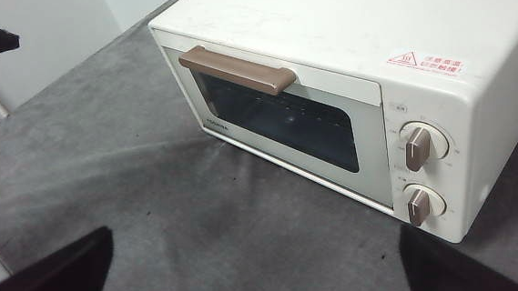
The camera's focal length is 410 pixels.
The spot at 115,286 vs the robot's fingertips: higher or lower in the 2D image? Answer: Lower.
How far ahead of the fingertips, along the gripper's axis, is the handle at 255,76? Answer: 26.2 cm.
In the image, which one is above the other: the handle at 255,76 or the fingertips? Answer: The handle at 255,76.
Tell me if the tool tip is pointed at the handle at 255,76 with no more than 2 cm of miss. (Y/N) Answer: Y.
